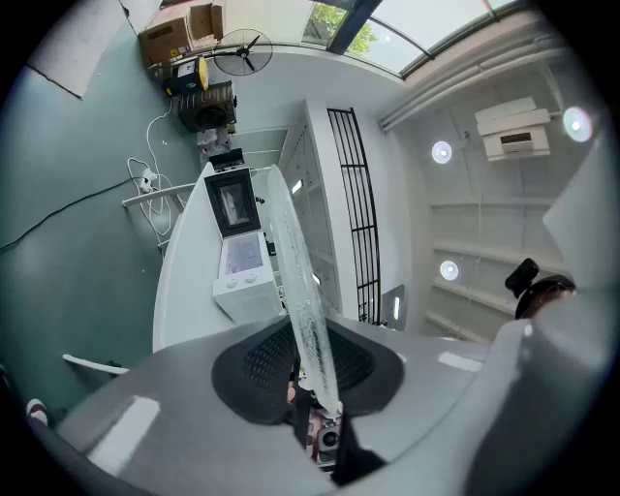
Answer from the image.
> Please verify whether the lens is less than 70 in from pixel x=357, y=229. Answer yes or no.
no
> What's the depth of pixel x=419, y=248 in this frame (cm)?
342.5 cm from the camera.
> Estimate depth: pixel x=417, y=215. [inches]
Estimated at 131.9 in.
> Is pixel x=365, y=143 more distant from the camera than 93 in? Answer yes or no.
yes
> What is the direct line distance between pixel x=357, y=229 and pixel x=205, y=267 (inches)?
Roughly 121.3 in.
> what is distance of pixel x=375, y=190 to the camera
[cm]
Pixel x=375, y=190 sits about 315.8 cm away.
